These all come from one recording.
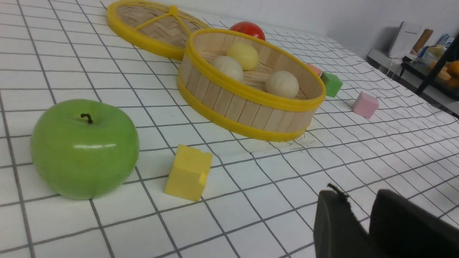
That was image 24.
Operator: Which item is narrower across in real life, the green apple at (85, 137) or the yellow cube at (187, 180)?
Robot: the yellow cube
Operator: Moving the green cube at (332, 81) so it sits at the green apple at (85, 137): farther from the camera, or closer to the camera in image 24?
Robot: closer
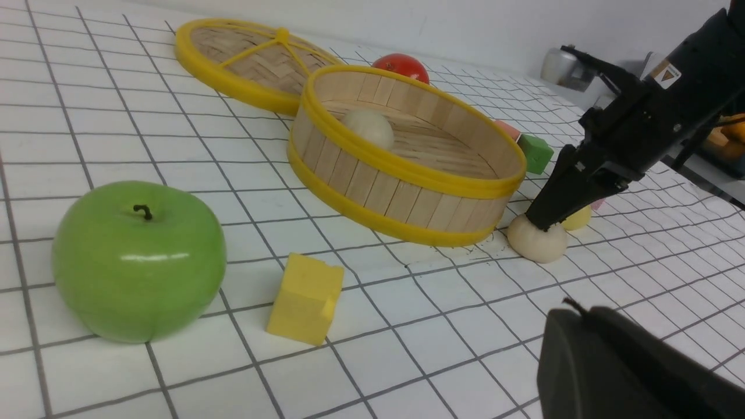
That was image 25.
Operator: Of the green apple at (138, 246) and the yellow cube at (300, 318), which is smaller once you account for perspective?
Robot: the yellow cube
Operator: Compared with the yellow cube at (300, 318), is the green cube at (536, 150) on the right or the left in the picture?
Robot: right
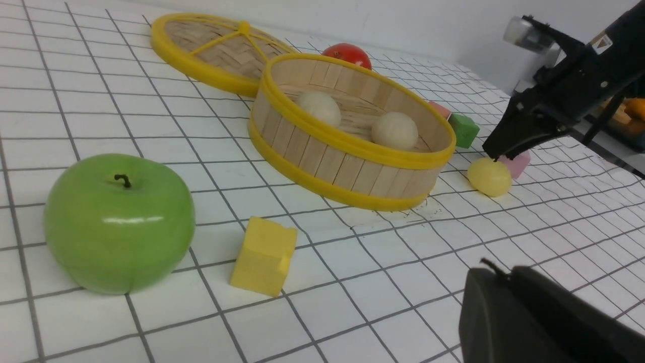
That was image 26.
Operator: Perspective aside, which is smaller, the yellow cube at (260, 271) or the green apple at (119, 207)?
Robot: the yellow cube
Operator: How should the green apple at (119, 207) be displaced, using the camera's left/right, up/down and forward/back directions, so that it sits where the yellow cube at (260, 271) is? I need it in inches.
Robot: 2.5 inches to the right, 1.8 inches down, 2.4 inches forward
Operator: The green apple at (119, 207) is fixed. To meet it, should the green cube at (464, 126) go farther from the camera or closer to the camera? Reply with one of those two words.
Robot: closer
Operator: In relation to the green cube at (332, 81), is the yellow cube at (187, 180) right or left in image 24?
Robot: left
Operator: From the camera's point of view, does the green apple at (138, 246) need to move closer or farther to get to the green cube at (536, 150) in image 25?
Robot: farther
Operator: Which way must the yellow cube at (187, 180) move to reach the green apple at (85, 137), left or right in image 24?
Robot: left
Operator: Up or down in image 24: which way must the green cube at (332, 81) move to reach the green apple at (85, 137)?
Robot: down
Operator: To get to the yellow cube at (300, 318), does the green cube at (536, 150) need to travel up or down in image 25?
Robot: down
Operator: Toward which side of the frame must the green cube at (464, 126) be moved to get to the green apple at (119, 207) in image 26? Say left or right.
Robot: left
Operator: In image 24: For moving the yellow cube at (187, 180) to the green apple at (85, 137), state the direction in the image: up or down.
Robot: up
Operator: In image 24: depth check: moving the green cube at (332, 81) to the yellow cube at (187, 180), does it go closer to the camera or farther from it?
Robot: closer
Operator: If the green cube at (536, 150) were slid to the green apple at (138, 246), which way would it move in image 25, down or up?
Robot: down
